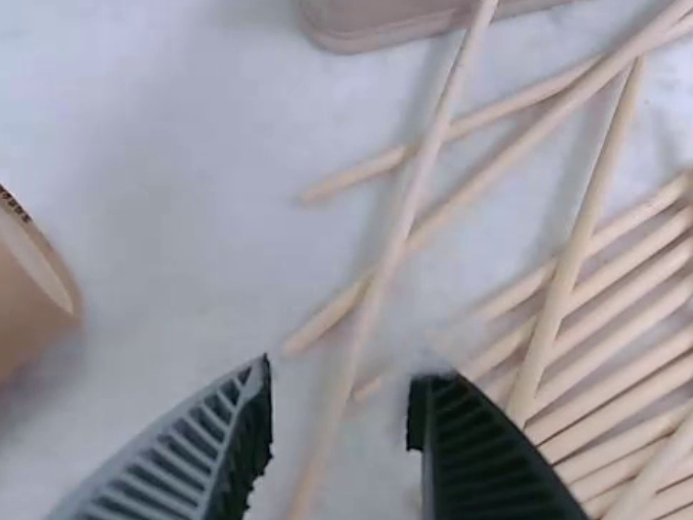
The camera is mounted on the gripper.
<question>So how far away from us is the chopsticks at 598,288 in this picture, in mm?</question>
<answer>~185 millimeters</answer>
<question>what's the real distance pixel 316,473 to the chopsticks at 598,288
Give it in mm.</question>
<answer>~92 millimeters</answer>
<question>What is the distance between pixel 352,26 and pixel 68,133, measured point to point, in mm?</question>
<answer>~94 millimeters</answer>
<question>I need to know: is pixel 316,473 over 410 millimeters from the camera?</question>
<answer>no</answer>
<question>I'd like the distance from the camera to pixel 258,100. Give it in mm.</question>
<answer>~201 millimeters</answer>
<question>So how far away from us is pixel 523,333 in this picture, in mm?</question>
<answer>~183 millimeters</answer>
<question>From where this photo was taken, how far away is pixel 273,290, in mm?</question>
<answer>~191 millimeters</answer>
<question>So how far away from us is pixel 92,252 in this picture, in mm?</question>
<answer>~194 millimeters</answer>
